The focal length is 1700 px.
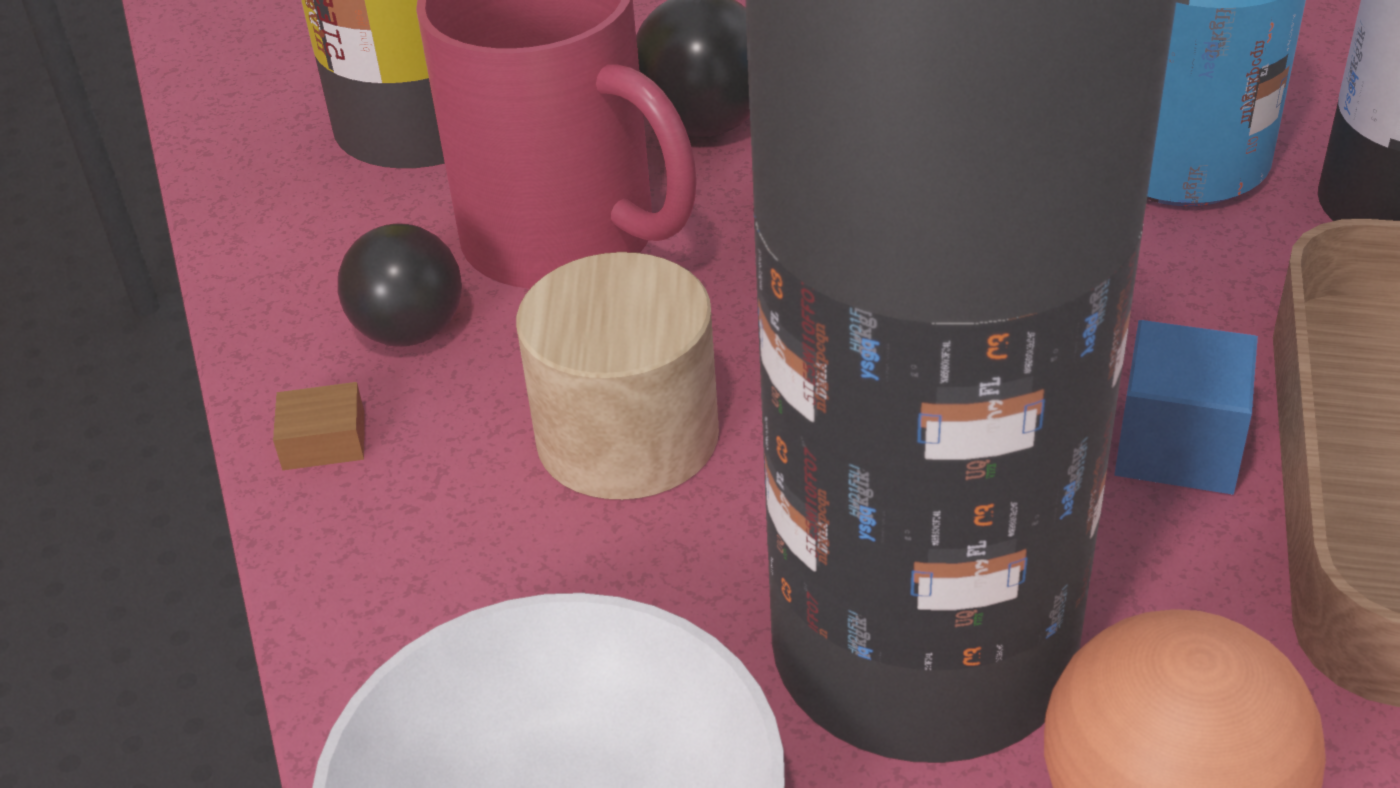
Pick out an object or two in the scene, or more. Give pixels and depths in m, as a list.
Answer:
- ball (699,62): 0.648 m

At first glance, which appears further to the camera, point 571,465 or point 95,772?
point 95,772

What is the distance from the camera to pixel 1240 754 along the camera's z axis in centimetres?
38.7

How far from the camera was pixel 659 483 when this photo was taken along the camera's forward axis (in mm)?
537

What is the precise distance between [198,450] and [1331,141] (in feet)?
4.093

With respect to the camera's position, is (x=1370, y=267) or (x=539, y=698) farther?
(x=1370, y=267)

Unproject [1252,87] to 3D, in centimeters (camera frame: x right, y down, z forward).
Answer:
(19.4, -10.8, 59.8)

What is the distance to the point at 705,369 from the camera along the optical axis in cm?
52.6

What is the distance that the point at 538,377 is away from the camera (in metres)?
0.518

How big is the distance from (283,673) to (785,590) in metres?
0.154

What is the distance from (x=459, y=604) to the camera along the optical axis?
511mm

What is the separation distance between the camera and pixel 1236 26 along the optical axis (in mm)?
579

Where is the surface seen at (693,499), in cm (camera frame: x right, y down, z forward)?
(-0.2, 3.3, 53.8)

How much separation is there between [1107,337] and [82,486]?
1.404 m

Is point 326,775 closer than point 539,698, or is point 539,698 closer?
point 326,775

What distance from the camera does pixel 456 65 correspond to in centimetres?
56.6

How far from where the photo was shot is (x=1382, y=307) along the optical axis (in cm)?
58.4

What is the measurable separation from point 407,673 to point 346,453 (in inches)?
4.72
